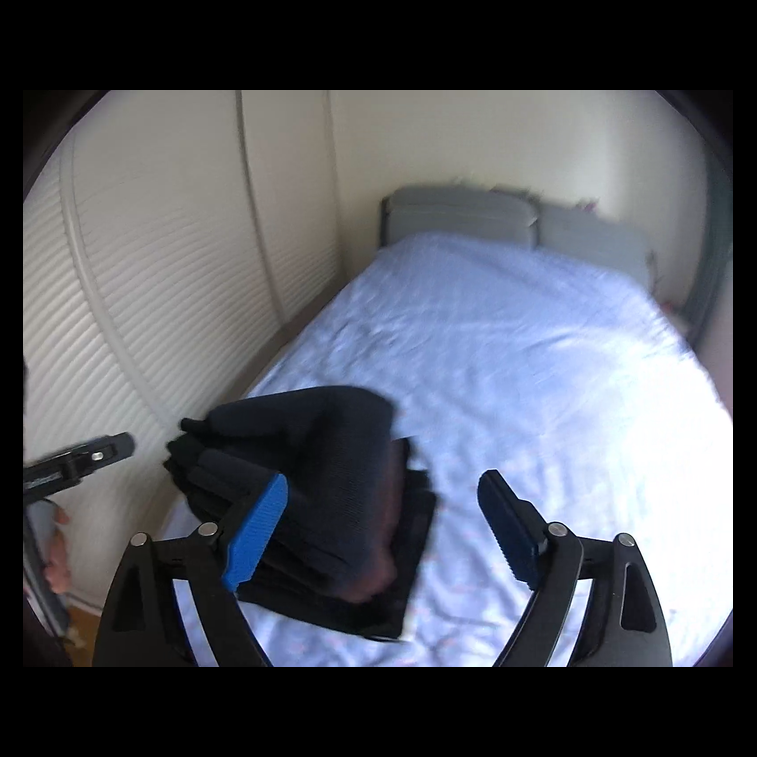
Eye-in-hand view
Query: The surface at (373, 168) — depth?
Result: Roughly 55.9 inches
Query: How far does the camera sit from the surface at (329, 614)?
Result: Roughly 9.3 inches
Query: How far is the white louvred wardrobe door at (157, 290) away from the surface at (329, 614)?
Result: Roughly 43.2 inches
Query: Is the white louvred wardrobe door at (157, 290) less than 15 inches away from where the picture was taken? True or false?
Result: False
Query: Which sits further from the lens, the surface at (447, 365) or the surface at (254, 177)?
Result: The surface at (254, 177)
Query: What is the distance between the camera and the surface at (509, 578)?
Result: Roughly 11.6 inches
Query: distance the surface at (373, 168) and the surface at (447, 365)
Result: Roughly 67.7 inches
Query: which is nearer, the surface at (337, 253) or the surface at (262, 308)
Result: The surface at (262, 308)
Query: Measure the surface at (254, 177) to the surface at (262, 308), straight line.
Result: Roughly 28.9 inches
